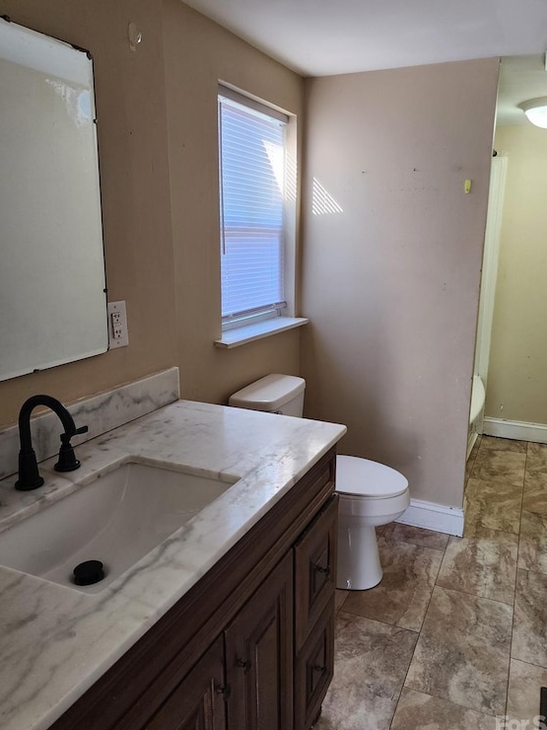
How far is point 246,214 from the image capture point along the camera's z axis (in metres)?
2.32

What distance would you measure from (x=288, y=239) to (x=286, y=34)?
36.9 inches

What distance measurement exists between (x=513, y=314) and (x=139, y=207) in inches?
119

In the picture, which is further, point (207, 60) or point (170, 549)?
point (207, 60)

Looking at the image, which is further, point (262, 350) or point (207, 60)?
point (262, 350)

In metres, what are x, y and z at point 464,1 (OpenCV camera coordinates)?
(0.62, -1.17, 1.67)

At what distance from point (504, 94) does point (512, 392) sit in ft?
6.65

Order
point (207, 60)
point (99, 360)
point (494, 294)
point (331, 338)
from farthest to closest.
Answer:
point (494, 294)
point (331, 338)
point (207, 60)
point (99, 360)

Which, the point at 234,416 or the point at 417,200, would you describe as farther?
the point at 417,200

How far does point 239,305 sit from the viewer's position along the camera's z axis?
235cm

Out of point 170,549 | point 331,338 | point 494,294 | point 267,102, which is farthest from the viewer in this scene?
point 494,294

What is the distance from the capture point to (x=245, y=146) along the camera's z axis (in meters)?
2.25

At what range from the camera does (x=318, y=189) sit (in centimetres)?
264

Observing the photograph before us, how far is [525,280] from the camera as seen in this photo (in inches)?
143

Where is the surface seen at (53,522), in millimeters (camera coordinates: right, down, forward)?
(-460, 328, 1123)

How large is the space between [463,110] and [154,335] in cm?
170

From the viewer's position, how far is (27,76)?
117 cm

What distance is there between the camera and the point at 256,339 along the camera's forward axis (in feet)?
7.63

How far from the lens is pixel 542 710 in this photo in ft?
5.50

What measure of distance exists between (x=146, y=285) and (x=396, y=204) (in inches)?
55.9

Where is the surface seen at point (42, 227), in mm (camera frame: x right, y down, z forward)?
(-543, -324, 1248)

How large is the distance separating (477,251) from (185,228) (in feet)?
4.36

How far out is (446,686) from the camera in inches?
69.7
